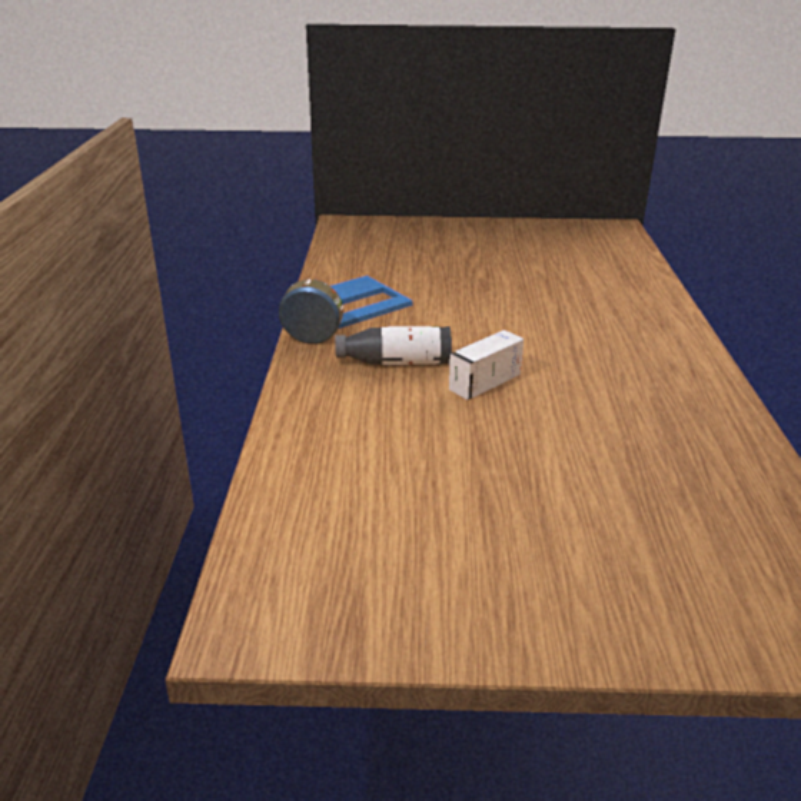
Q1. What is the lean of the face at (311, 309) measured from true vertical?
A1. 0°

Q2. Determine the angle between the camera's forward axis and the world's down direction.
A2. 59°

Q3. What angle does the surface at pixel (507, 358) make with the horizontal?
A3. 90°

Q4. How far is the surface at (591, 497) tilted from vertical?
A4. 90°

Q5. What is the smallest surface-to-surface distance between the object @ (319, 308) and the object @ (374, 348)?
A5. 1.2 inches

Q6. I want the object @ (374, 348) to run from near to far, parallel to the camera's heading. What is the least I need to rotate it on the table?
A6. 87°

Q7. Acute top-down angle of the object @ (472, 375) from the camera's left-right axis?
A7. 42°

